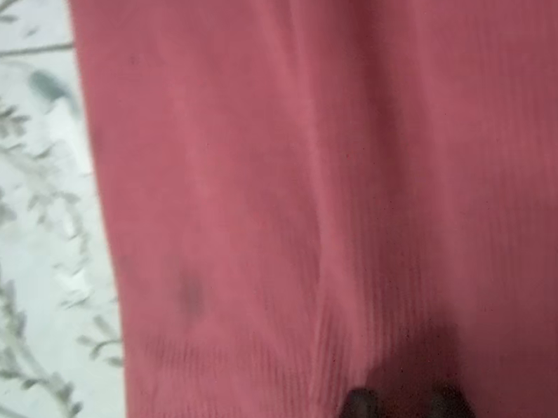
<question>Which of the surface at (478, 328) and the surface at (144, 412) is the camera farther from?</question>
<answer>the surface at (144, 412)</answer>
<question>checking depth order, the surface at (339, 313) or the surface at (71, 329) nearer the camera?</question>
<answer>the surface at (339, 313)</answer>
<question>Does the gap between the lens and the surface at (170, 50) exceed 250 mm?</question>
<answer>no</answer>
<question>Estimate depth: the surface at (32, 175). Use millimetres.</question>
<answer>~159 mm</answer>
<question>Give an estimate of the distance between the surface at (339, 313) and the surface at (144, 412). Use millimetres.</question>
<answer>~72 mm</answer>
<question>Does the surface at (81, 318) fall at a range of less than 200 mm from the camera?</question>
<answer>yes</answer>
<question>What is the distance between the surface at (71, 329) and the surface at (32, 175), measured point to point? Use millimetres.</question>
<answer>~44 mm</answer>
